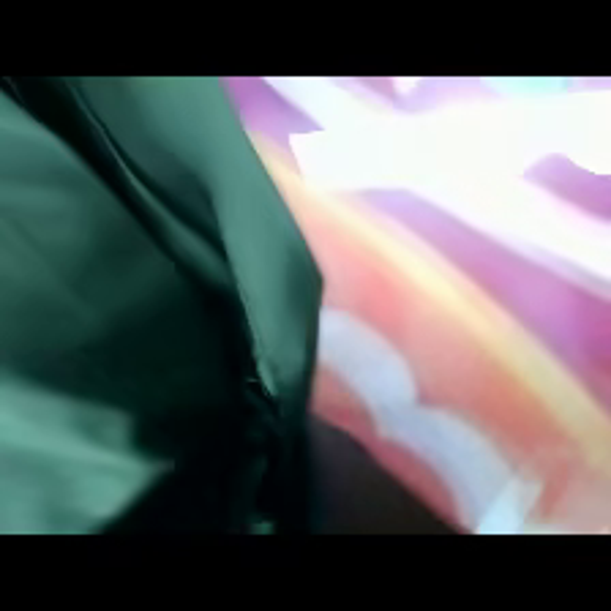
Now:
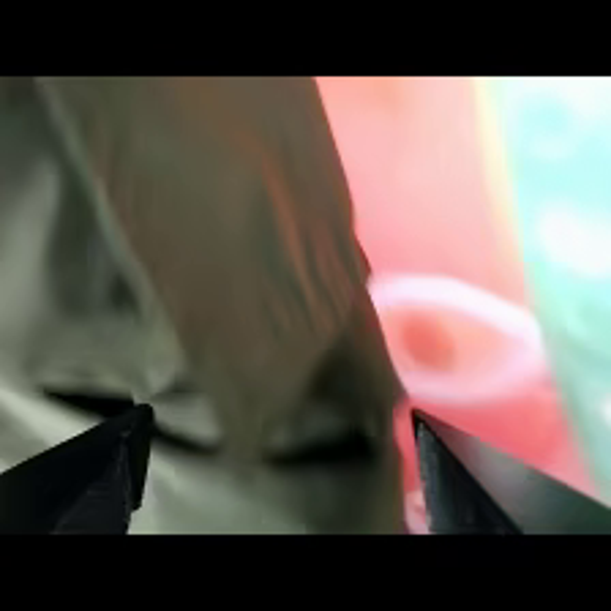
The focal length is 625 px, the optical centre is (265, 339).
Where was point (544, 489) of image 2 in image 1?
on the gripper
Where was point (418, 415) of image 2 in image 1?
on the gripper
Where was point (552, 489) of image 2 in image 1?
on the gripper
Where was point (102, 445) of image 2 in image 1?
on the gripper
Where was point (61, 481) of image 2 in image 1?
on the gripper
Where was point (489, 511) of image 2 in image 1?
on the gripper
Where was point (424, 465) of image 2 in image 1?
on the gripper
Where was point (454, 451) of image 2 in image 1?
on the gripper
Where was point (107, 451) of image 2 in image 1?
on the gripper
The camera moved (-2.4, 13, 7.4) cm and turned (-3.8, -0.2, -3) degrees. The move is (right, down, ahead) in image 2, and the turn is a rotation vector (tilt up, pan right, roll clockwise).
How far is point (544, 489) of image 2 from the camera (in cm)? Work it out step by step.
Match in image 1: it moves with the camera, so can't triangulate
Depth by eye ≈ 11.6 cm
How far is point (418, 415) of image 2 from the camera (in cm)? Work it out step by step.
Match in image 1: it moves with the camera, so can't triangulate
Depth by eye ≈ 16.2 cm
